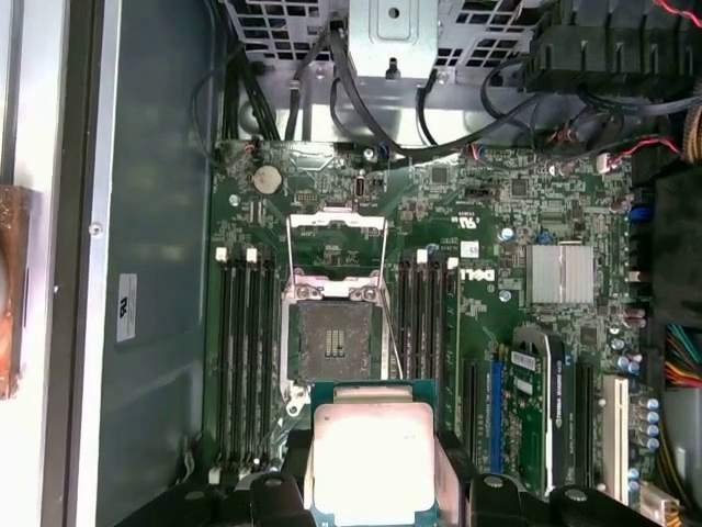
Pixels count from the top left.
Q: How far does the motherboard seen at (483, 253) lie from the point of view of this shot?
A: I'd say 12.3 inches.
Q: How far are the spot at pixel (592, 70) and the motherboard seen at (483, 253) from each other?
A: My estimate is 5.1 inches.
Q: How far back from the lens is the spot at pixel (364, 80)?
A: Somewhere near 9.4 inches.
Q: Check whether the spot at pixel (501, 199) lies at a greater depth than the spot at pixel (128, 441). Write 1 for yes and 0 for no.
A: 1
